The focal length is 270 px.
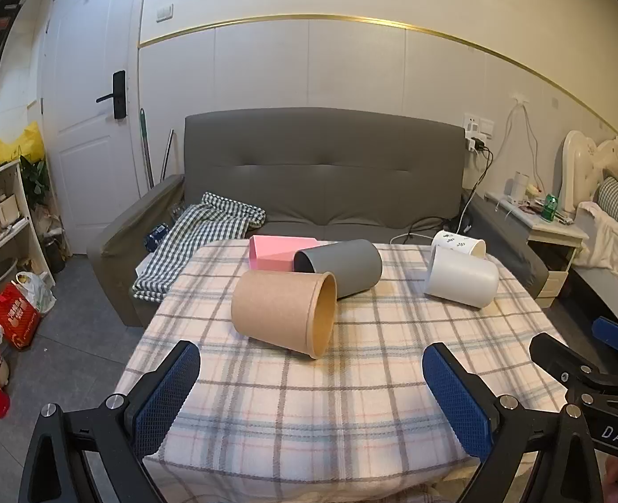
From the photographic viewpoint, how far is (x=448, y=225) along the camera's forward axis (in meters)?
1.023

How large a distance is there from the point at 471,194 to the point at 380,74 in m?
0.614

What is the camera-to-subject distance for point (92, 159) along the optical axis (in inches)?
43.39

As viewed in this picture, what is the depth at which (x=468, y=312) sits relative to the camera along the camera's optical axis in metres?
0.335

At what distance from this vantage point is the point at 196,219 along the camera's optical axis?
886mm

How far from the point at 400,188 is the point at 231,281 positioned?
0.834 meters

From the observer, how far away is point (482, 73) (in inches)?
33.25

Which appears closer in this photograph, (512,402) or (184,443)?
(512,402)

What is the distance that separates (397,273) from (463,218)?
2.581 ft

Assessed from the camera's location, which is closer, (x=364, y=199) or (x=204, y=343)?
(x=204, y=343)

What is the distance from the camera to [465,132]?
972mm

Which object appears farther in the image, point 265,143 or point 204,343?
point 265,143

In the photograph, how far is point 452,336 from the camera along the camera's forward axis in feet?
0.967

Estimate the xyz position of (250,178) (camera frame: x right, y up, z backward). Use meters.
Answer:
(-0.229, 0.287, -1.022)

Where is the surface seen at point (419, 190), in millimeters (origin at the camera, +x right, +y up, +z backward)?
(437, 248, -1006)

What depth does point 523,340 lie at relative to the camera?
27.5 cm

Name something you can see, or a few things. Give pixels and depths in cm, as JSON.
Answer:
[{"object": "checked cloth", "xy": [196, 238], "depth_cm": 82.1}, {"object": "brown paper cup", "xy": [283, 313], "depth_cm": 23.5}, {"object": "white cup", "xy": [462, 282], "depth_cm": 32.2}, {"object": "dark grey cup", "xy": [343, 271], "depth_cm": 32.1}, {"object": "plaid-covered table", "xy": [303, 406], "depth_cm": 21.9}, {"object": "grey sofa", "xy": [320, 176], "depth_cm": 101.2}]

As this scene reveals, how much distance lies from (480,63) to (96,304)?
212.6 cm
